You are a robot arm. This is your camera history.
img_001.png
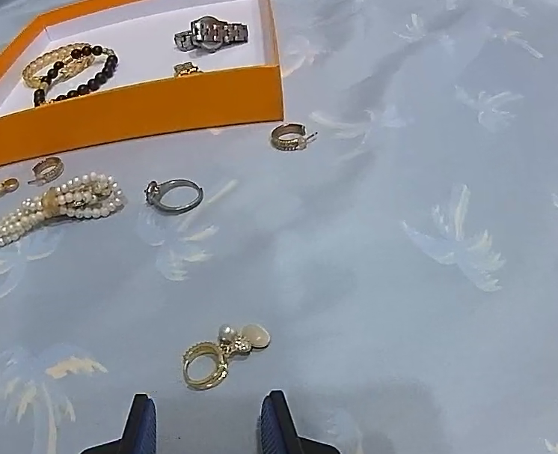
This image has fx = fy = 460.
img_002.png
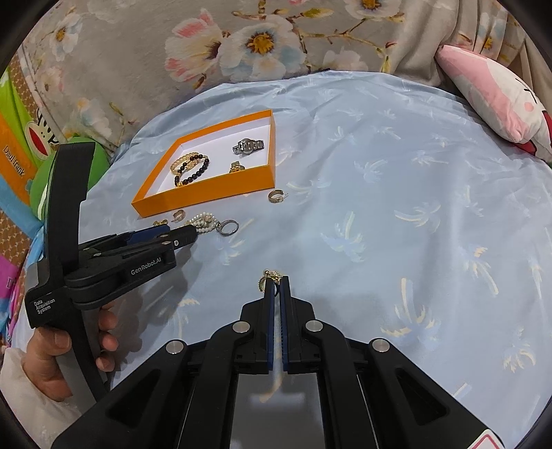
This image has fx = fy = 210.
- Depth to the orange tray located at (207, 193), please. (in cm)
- That's 24.5 cm.
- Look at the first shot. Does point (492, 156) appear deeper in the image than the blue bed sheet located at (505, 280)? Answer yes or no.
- yes
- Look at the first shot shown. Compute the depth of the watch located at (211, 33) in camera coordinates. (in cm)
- Close to 28.9 cm.
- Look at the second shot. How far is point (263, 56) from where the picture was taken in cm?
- It's roughly 40.8 cm from the lens.
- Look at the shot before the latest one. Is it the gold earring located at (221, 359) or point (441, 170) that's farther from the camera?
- Point (441, 170) is the more distant one.
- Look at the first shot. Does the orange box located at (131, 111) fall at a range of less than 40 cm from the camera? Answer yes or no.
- yes
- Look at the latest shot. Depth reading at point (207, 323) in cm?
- That's 14.9 cm.
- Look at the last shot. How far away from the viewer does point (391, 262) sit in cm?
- I'd say 14.7 cm.
